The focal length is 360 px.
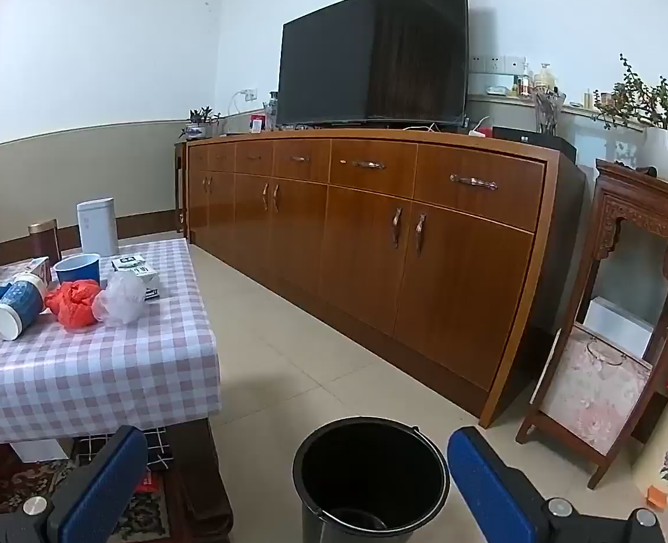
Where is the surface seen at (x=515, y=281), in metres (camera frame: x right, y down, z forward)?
(0.460, 0.010, 0.824)

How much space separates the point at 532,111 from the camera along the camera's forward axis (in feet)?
3.455

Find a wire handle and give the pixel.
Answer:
(376, 531)

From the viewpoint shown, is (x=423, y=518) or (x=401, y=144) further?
(x=401, y=144)

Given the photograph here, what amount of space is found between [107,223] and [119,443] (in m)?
0.728

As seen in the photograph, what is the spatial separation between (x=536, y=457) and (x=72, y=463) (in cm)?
114.6

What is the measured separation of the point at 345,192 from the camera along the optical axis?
4.075 feet

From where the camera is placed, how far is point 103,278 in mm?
546

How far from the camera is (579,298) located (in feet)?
2.331

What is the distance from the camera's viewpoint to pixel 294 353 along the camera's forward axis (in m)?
1.221

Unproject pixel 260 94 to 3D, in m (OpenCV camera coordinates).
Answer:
(-0.480, -1.276, 2.294)

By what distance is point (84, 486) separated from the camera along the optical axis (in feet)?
0.198

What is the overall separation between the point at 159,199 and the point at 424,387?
261.4 cm

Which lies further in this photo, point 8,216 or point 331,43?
point 8,216

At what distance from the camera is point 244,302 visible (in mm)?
1592

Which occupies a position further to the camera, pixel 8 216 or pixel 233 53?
pixel 233 53

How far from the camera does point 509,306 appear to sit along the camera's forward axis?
845 mm

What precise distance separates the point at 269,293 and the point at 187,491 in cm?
129.3
